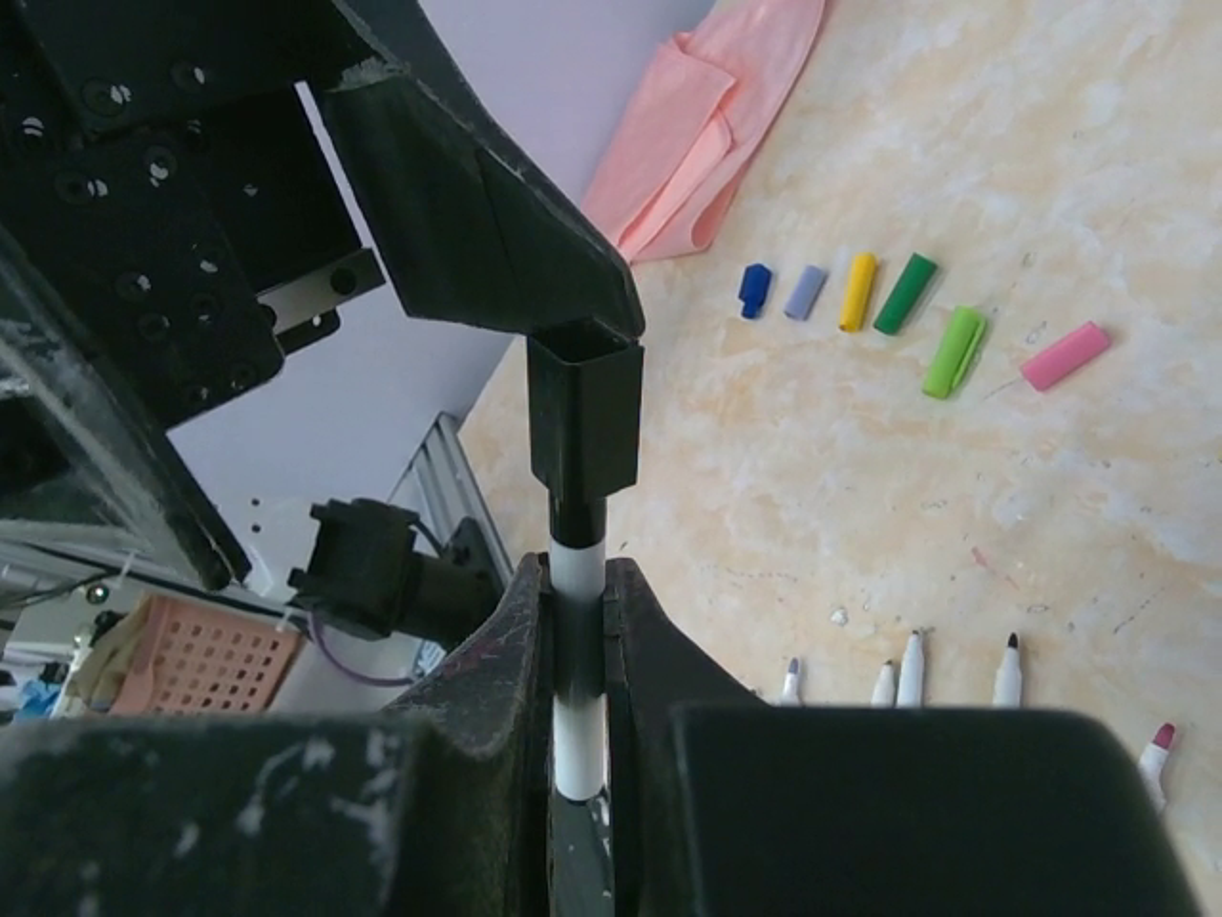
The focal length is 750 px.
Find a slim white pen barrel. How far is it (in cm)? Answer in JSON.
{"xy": [579, 572], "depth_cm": 11.6}
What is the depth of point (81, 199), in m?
0.13
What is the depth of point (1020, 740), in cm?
3.3
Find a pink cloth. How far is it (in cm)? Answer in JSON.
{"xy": [715, 86], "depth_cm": 60.5}
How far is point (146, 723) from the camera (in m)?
0.03
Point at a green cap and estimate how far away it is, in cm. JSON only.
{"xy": [965, 329], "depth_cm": 32.8}
